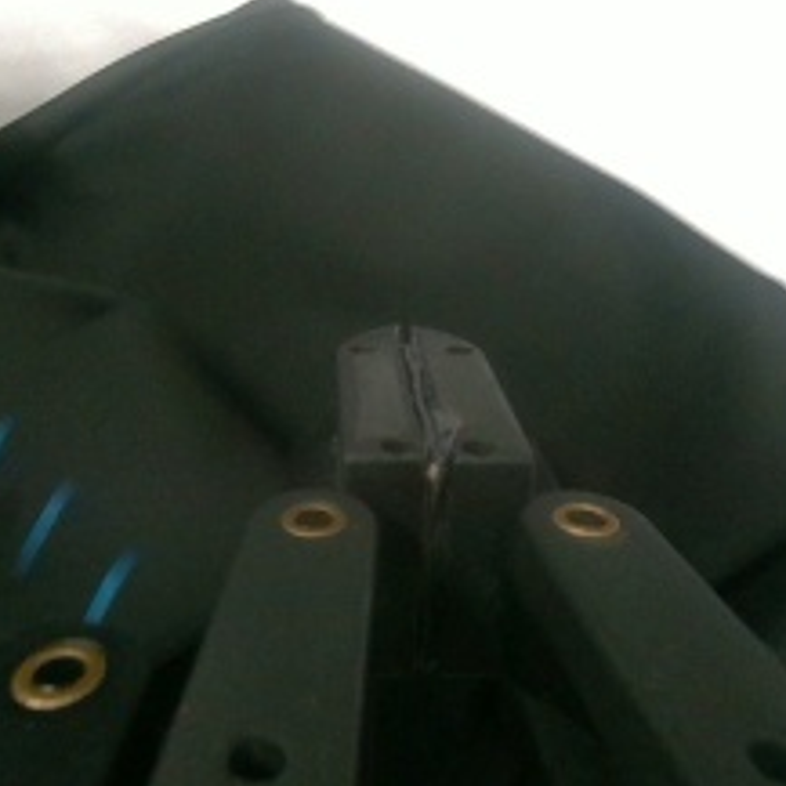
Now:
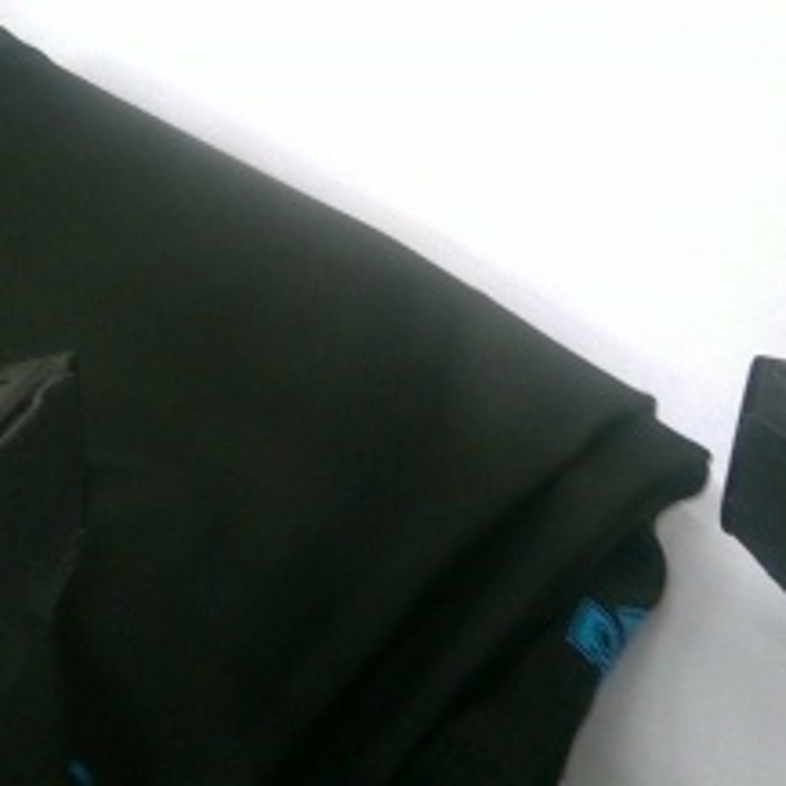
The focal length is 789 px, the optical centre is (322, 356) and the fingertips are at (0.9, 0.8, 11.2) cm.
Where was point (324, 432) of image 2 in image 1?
[587, 415]
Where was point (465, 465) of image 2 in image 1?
[751, 465]
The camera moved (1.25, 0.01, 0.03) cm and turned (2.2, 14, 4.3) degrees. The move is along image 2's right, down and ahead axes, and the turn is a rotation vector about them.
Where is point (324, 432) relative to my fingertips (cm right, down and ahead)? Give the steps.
Same point in image 1: (587, 415)
Lens distortion: small
Corrected for the turn = (587, 415) rotated by (-2.2, -14, -4.3) degrees = (390, 430)
Disparity in x = 390 - 324 = 66 px
Pixels from centre = 390 - 322 = 68 px
Depth = (focal length * move right - pixels from centre * move ahead) / disparity = (789 * 1.25 - 68 * 0.03) / 66 = (986.25 - 2.04) / 66 = 984.21 / 66 = 14.9 cm
Right of the camera = (x - centre x) * depth / focal length = (324 - 322) * 14.9 / 789 = 0.0 cm
Down from the camera = (y - centre y) * depth / focal length = (432 - 356) * 14.9 / 789 = 1.4 cm
From the fingertips = (right, down, depth) - fingertips = (0.0, 1.4, 14.9) - (0.9, 0.8, 11.2) = (-0.9, 0.6, 3.7) cm
Would the fingertips close on that exact spot? no
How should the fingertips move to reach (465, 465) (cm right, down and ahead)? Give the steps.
Same point in image 1: (751, 465)
Lens distortion: small
Corrected for the turn = (751, 465) rotated by (-2.2, -14, -4.3) degrees = (535, 462)
Disparity in x = 535 - 465 = 70 px
Pixels from centre = 535 - 322 = 213 px
Depth = (focal length * move right - pixels from centre * move ahead) / disparity = (789 * 1.25 - 213 * 0.03) / 70 = (986.25 - 6.39) / 70 = 979.86 / 70 = 14.0 cm
Right of the camera = (x - centre x) * depth / focal length = (465 - 322) * 14.0 / 789 = 2.5 cm
Down from the camera = (y - centre y) * depth / focal length = (465 - 356) * 14.0 / 789 = 1.9 cm
From the fingertips = (right, down, depth) - fingertips = (2.5, 1.9, 14.0) - (0.9, 0.8, 11.2) = (1.6, 1.1, 2.8) cm
Would the fingertips close on that exact spot? no
